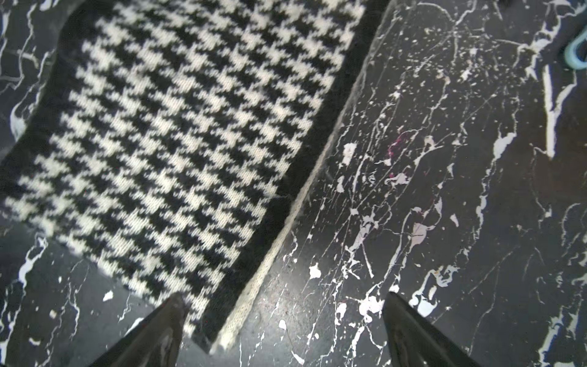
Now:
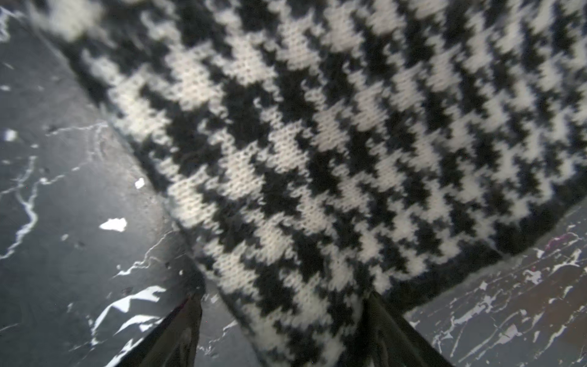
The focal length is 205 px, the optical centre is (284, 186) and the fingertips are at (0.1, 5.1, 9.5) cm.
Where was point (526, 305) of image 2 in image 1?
[414, 203]
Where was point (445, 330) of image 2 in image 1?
[347, 259]
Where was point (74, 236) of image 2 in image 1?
[95, 310]
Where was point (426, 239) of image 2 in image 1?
[240, 215]
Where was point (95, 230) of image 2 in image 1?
[102, 303]
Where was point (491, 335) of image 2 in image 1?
[400, 242]
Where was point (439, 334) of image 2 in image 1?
[344, 264]
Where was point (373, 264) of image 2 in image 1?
[218, 247]
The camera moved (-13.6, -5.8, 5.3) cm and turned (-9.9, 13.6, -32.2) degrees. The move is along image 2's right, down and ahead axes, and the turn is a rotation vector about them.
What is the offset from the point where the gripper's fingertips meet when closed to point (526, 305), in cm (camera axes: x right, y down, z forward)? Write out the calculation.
Same point in image 1: (414, 203)
Lens distortion: small
Corrected for the turn = (414, 203) rotated by (9.9, -13.6, 32.2) degrees = (338, 215)
Disparity in x = 338 − 526 = -188 px
Pixels from centre = 338 − 284 = 54 px
Depth = (focal length × move right − pixels from centre × move ahead) ÷ disparity = (205 × (-13.6) − 54 × 5.3) ÷ (-188) = (-2788 − 286.2) ÷ (-188) = -3074.2 ÷ (-188) = 16.4 cm
Right of the camera ≈ 19.3 cm
Down from the camera ≈ 8.9 cm
From the fingertips = (right, down, depth) − fingertips = (19.3, 8.9, 16.4) − (0.1, 5.1, 9.5) = (19.2, 3.8, 6.9) cm
Between the fingers? no
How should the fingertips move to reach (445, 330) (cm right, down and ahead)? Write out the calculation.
Same point in image 1: (347, 259)
Lens distortion: small
Corrected for the turn = (347, 259) rotated by (9.9, -13.6, 32.2) degrees = (262, 229)
Disparity in x = 262 − 445 = -183 px
Pixels from centre = 262 − 284 = -22 px
Depth = (focal length × move right − pixels from centre × move ahead) ÷ disparity = (205 × (-13.6) − (-22) × 5.3) ÷ (-183) = (-2788 − (-116.6)) ÷ (-183) = -2671.4 ÷ (-183) = 14.6 cm
Right of the camera ≈ 11.5 cm
Down from the camera ≈ 9.6 cm
From the fingertips = (right, down, depth) − fingertips = (11.5, 9.6, 14.6) − (0.1, 5.1, 9.5) = (11.4, 4.5, 5.1) cm
Between the fingers? no
